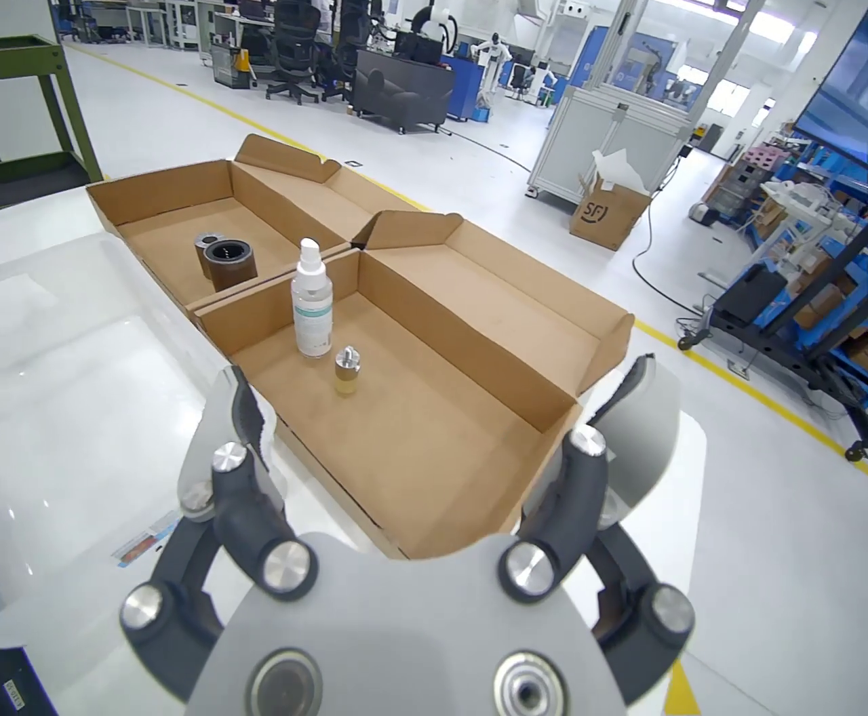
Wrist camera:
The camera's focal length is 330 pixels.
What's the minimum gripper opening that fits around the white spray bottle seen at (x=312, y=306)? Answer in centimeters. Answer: I'd put it at 3.8 cm.
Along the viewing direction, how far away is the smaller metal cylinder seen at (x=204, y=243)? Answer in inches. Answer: Its depth is about 15.7 in.
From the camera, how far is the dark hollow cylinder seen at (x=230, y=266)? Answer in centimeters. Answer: It's about 35.7 cm away.
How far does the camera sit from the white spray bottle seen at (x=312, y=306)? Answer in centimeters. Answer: Approximately 31.7 cm.
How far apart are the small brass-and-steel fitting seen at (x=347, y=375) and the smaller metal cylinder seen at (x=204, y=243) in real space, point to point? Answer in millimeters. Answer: Roughly 262 mm in a straight line.
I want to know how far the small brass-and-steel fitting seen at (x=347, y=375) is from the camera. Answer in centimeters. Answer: Around 32.9 cm.
